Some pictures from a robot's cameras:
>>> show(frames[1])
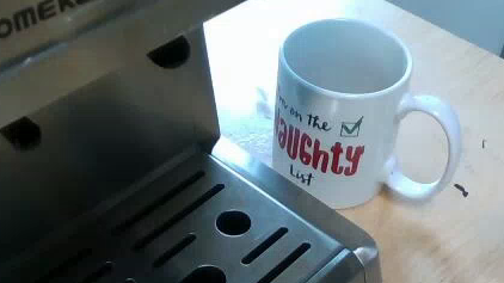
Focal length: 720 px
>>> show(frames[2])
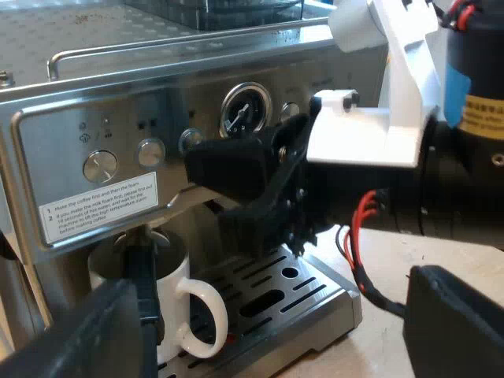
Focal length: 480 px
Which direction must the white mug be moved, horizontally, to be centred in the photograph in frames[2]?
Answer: right
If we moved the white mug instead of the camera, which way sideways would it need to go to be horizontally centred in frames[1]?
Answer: left
